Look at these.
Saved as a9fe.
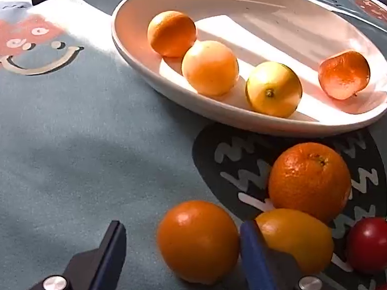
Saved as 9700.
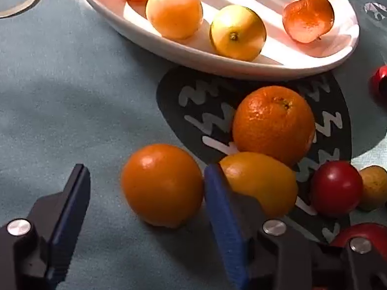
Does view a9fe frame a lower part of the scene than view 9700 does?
no
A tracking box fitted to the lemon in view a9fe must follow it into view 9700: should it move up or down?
up
